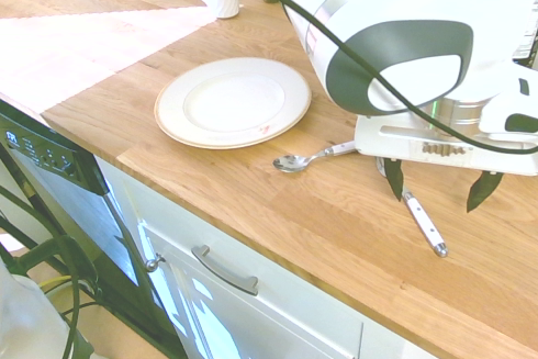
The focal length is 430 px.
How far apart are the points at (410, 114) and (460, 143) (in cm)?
6.1
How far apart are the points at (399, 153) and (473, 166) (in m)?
0.078
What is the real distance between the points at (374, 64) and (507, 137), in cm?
18.6
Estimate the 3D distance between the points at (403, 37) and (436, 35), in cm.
2.3
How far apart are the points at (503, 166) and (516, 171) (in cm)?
1.5
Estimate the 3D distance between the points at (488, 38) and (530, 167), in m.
0.182
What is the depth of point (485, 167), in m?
0.448
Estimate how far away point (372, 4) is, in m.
0.287
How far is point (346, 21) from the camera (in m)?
0.290
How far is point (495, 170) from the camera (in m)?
0.450
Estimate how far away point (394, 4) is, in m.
0.285
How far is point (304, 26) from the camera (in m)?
0.335
